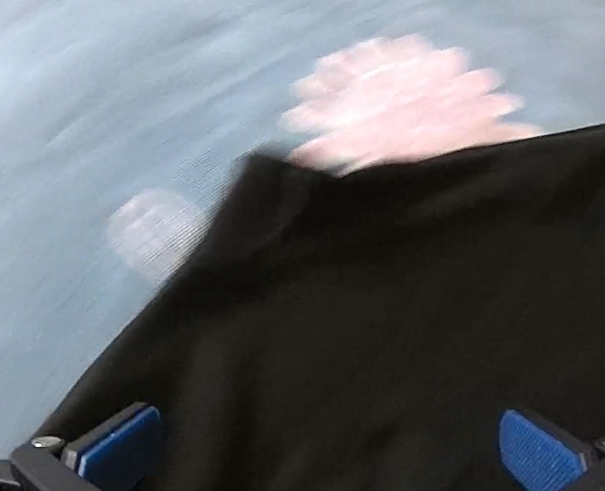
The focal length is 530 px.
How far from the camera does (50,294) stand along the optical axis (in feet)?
0.647

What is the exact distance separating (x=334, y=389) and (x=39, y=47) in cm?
25.2

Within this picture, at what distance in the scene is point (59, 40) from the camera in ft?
0.896

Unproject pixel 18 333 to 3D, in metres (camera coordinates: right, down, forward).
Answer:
(-0.114, 0.033, 0.188)

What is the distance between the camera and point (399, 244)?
0.752 feet

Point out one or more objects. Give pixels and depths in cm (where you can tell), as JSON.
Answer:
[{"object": "black garment", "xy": [410, 317], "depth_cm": 21.6}, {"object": "pink flower", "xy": [395, 104]}]

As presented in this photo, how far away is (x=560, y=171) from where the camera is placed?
10.28 inches

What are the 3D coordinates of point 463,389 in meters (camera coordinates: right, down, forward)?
(0.065, 0.059, 0.205)

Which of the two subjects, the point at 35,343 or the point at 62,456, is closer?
the point at 62,456

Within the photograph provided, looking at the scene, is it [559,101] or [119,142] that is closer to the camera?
[119,142]

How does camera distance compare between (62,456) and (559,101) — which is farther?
(559,101)

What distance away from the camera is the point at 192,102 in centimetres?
24.9

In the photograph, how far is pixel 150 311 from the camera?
20.1 cm

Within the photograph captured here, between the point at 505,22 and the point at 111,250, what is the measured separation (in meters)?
0.293

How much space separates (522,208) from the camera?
24.8 cm

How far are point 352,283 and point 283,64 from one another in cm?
12.5

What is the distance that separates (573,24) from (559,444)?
0.367 m

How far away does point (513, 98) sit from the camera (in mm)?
286
